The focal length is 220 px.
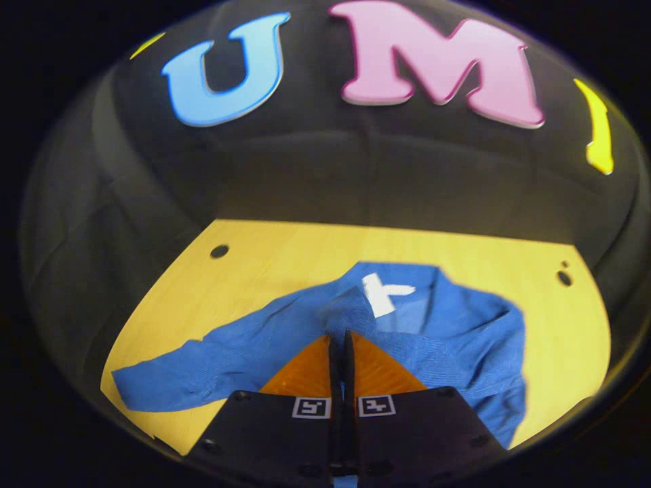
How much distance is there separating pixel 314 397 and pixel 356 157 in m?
0.422

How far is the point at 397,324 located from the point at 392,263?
0.468 feet

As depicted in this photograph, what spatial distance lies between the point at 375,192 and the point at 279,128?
0.840 feet

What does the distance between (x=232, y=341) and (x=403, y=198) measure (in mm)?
457

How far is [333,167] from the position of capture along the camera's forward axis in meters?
0.425

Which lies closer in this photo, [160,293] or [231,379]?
[231,379]

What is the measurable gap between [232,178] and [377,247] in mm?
419

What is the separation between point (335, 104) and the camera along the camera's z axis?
313 mm

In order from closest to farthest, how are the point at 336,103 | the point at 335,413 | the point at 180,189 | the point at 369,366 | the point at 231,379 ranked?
the point at 335,413, the point at 369,366, the point at 231,379, the point at 336,103, the point at 180,189

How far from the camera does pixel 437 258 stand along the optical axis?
0.407 m

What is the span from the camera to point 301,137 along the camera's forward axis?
0.383 metres

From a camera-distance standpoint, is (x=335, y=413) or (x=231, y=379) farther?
(x=231, y=379)

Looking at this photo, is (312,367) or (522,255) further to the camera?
(522,255)

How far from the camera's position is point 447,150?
32.2 centimetres

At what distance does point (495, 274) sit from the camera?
13.38 inches

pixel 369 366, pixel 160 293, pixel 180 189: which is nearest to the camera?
pixel 369 366

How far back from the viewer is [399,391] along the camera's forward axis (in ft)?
0.232

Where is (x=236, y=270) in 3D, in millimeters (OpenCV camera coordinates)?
(-205, 66, 466)

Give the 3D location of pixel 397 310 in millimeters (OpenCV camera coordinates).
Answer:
(115, 120, 320)

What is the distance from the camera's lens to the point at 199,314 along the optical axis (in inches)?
14.56

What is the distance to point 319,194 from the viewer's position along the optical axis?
0.493 meters

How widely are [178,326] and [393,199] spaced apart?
21.91 inches

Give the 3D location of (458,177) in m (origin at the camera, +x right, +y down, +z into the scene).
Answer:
(0.262, -0.153, 0.355)
